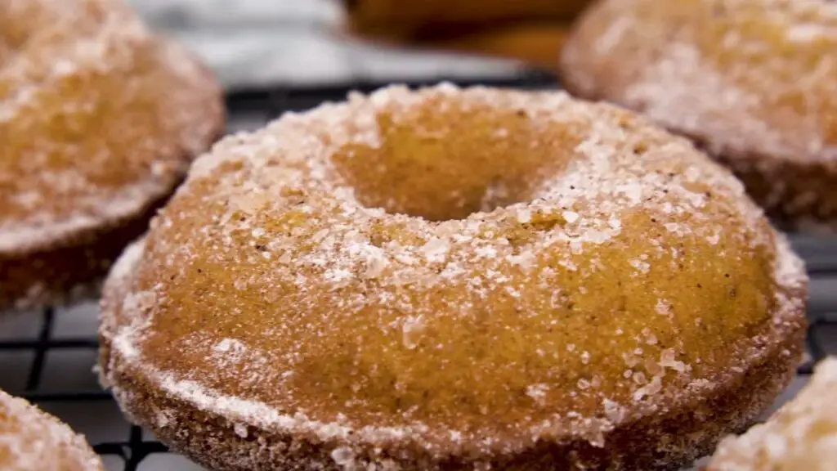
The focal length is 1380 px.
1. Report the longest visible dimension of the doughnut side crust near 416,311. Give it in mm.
76 mm
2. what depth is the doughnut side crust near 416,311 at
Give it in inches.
5.8 in
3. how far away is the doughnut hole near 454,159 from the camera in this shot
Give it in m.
0.173 m
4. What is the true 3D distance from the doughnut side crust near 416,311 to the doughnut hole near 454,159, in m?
0.032 m
